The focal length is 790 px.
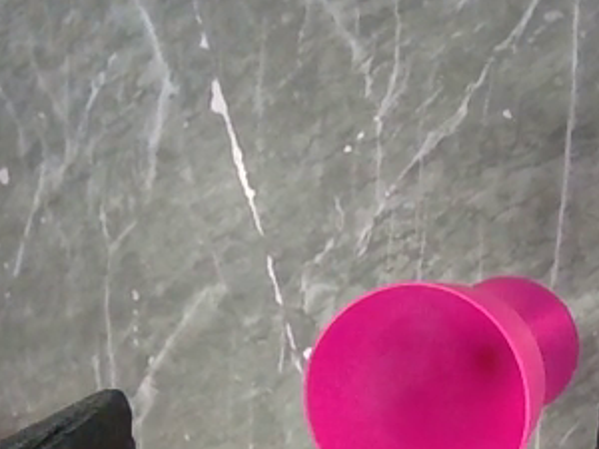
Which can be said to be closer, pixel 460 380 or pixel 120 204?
pixel 460 380

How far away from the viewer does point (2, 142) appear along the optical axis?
0.575 meters

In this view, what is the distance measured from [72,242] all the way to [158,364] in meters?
0.103

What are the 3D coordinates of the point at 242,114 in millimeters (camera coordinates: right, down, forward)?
(-33, -65, 491)

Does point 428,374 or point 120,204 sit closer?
point 428,374

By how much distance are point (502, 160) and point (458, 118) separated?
3.4 cm

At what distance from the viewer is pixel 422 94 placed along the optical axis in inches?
17.33

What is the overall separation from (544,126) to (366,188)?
0.344 ft

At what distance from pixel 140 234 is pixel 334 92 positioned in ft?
0.519

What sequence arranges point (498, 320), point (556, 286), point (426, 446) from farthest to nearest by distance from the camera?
point (556, 286) > point (426, 446) > point (498, 320)

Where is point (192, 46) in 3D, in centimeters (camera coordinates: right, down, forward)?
(-6.4, -10.7, 50.8)

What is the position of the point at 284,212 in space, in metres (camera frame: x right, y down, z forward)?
(-0.008, -0.006, 0.477)

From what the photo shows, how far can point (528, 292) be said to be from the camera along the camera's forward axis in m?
0.400

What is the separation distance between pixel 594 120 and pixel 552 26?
0.054m

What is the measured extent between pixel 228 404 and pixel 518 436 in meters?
0.258

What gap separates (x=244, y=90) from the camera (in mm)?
491

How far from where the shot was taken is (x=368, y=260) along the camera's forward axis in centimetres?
45.1

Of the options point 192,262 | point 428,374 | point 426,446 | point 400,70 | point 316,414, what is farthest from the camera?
point 192,262

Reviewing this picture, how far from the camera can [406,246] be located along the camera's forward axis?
0.441 metres

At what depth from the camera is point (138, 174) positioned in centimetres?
52.4

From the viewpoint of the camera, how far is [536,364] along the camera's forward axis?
272 mm

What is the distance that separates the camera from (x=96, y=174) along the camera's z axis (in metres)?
0.539

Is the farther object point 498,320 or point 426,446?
point 426,446
